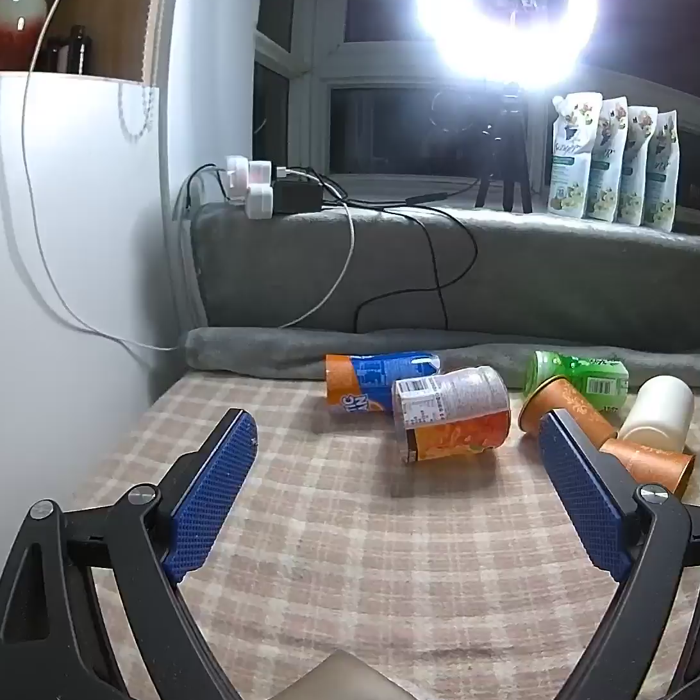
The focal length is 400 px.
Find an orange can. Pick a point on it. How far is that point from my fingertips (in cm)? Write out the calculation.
Where the fingertips would meet: at (397, 408), depth ≈ 13.1 cm
Orange can: at (456, 412), depth ≈ 32.3 cm
Forward = object depth - fingertip depth = 32.3 - 13.1 = 19.2 cm
Right of the fingertips ≈ 5.0 cm
Down from the fingertips ≈ 5.6 cm
Distance = sqrt(forward^2 + right^2 + down^2) = sqrt(19.2^2 + 5.0^2 + 5.6^2) = 20.6 cm
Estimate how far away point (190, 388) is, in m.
0.441
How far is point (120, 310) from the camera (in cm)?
40.4
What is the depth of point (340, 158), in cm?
120.7
